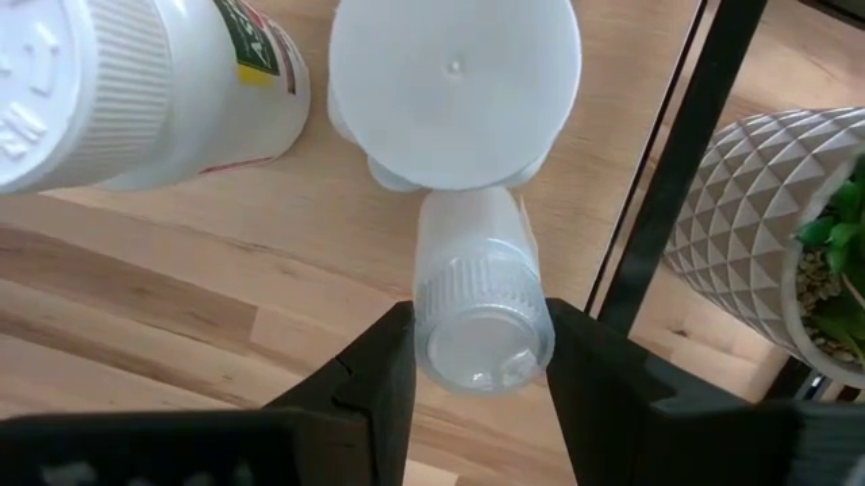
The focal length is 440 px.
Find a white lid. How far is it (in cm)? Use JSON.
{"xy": [454, 69], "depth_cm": 6.8}
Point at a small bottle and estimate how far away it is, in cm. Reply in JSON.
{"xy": [484, 335], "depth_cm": 9.3}
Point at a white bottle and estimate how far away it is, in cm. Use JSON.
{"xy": [97, 123], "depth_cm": 6.1}
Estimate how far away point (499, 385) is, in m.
0.098
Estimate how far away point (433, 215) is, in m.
0.135
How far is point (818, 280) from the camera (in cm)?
19.6
